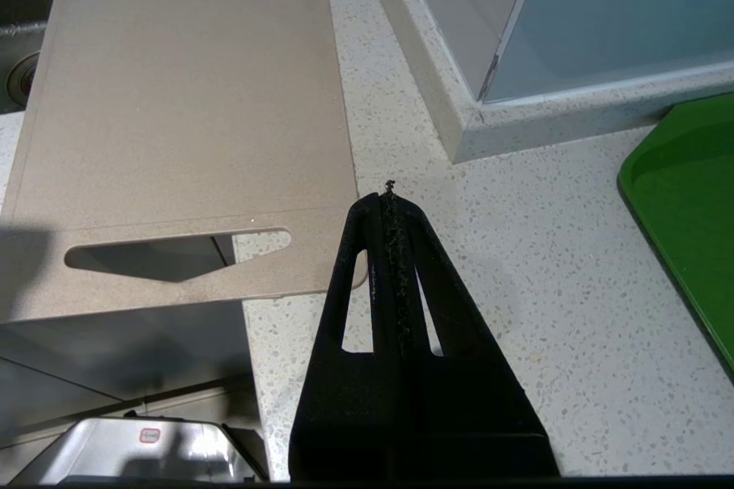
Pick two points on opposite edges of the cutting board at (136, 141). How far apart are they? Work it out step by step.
Physical span ≈ 24.9 cm
Edge pixels: (19, 141), (348, 141)
Span in pixels = 348 − 19 = 329 px
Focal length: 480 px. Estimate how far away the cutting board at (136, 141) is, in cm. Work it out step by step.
Depth = focal length × physical span / span in pixels = 480 × 24.9 / 329 = 36.3 cm
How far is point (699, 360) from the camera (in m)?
0.295
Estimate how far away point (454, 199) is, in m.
0.343
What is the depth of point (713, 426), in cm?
27.8
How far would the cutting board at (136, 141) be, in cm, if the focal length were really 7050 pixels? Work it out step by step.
Depth = focal length × physical span / span in pixels = 7050 × 24.9 / 329 = 533.6 cm
